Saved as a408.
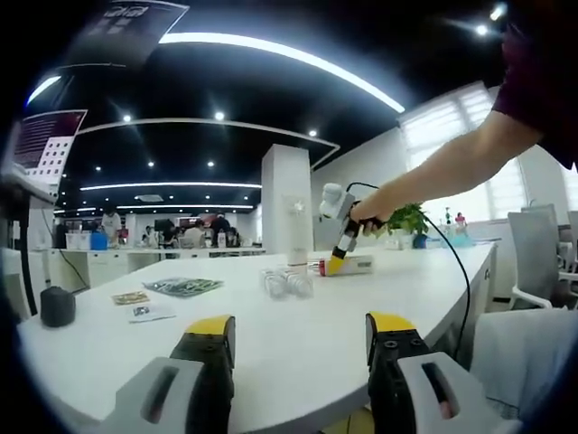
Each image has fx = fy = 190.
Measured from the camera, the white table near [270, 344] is 0.13 metres away.
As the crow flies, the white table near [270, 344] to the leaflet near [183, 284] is 0.26 metres.
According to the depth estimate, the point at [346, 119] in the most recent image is 2.51 metres from the camera.
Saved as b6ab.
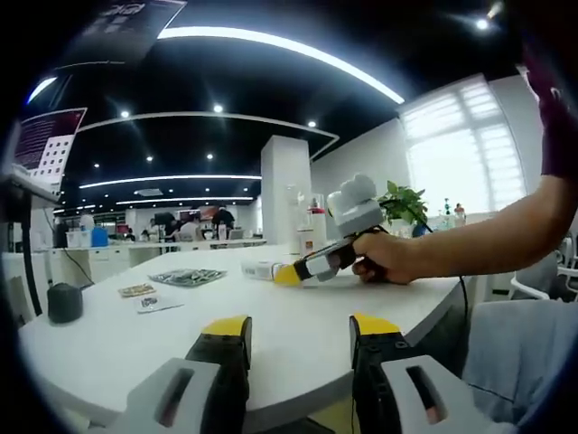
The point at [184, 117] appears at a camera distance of 2.34 metres.
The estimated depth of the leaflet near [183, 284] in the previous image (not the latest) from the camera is 0.31 metres.
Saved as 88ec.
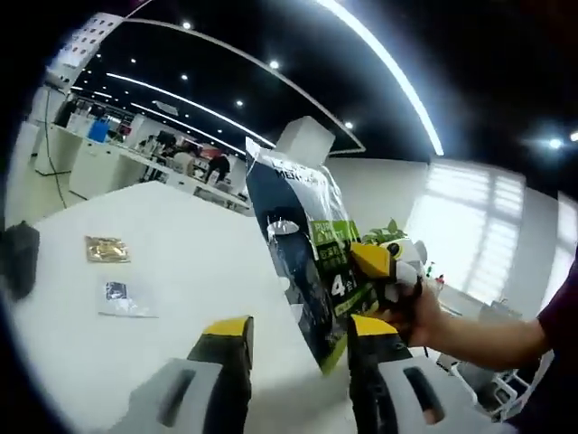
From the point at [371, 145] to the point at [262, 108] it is 2.25 metres.
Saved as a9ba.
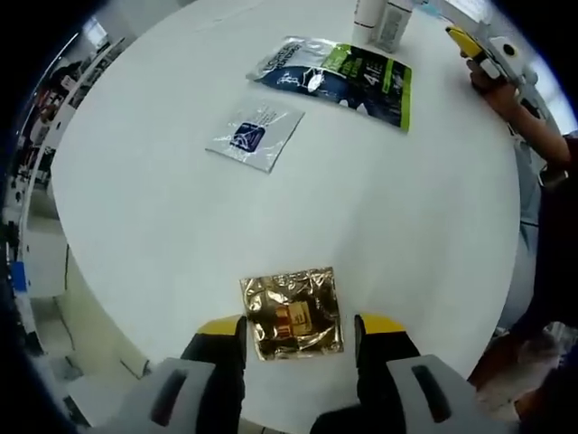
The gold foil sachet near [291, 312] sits 0.11 metres from the camera.
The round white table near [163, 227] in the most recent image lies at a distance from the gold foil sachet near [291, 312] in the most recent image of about 0.11 metres.
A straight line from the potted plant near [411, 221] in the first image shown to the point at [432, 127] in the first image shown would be 1.94 metres long.
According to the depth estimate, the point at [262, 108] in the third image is 3.29 metres from the camera.
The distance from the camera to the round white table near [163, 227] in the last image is 0.12 metres.
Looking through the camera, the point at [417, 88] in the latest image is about 0.14 metres away.
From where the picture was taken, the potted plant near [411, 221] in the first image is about 0.95 metres away.
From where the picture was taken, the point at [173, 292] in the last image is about 0.11 metres away.
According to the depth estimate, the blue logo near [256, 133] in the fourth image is 0.13 metres from the camera.
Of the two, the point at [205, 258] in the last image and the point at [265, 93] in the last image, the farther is the point at [265, 93] in the last image.
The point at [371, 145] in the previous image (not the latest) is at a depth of 2.91 metres.
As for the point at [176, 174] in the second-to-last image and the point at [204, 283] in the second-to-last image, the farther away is the point at [176, 174] in the second-to-last image.
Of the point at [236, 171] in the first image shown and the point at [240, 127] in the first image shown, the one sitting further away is the point at [236, 171] in the first image shown.
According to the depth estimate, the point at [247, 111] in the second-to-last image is 3.55 metres from the camera.
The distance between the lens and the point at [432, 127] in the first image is 1.81 metres.
